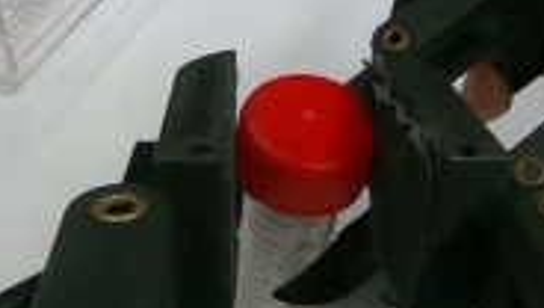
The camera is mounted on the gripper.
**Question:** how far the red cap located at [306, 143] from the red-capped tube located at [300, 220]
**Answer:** Close to 1.4 cm.

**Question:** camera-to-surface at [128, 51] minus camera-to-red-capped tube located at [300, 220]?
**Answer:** Around 21.9 cm deeper.

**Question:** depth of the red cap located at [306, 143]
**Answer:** It's roughly 10.1 cm from the lens.

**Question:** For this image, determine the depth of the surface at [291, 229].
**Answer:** Maybe 11.0 cm.

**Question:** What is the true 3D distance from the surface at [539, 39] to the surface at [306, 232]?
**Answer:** Around 7.9 cm, point to point.

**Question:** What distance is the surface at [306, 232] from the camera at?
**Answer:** 11.1 cm from the camera.

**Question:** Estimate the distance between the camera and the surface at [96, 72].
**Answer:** The surface at [96, 72] sits about 31.6 cm away.

